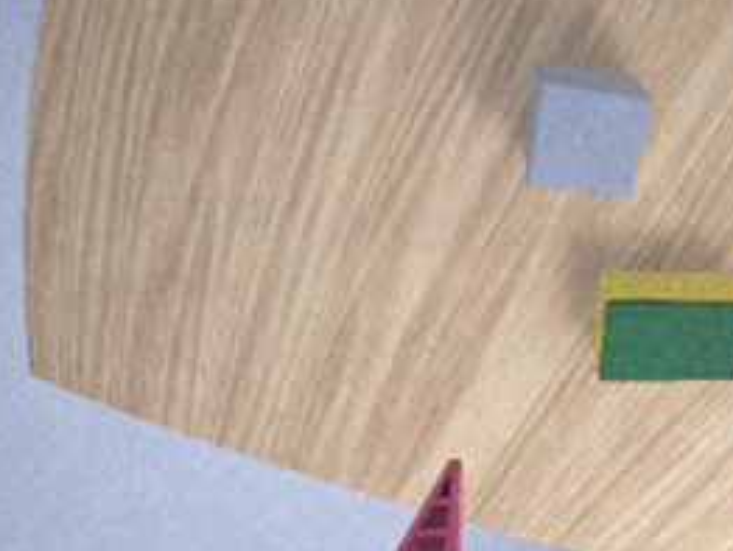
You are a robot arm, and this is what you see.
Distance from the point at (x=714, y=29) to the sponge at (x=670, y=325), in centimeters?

18.7 centimeters

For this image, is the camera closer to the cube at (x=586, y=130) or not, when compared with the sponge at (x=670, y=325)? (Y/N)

Y

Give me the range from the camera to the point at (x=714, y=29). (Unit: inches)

12.4 inches

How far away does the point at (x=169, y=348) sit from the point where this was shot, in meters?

0.507 meters

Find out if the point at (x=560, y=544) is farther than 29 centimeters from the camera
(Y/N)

Y

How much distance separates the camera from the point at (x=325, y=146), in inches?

15.7 inches

